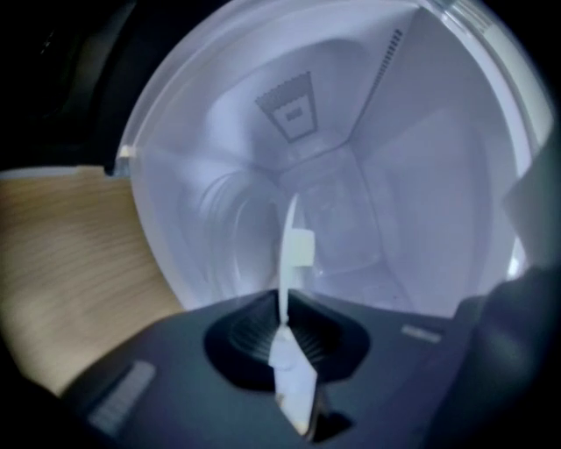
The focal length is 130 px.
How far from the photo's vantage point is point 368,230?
255 millimetres

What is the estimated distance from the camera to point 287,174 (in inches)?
10.60

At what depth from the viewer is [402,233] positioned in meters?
0.170

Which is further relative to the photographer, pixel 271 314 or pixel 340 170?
pixel 340 170

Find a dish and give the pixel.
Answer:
[289,255]

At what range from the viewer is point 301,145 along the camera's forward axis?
8.65 inches

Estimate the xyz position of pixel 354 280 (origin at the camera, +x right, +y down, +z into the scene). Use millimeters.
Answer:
(166, 129, 266)

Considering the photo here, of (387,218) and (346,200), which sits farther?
(346,200)

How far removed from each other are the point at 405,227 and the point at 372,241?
10.3cm

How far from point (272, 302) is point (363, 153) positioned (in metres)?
0.260

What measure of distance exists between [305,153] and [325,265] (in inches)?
10.04

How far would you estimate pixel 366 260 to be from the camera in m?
0.272

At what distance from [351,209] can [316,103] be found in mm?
205

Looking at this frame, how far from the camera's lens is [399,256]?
0.630 feet

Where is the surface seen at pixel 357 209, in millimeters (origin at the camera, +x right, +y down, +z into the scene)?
(157, -30, 253)

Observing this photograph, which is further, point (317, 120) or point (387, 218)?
point (387, 218)

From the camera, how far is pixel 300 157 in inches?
9.62

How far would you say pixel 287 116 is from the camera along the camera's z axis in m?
0.130
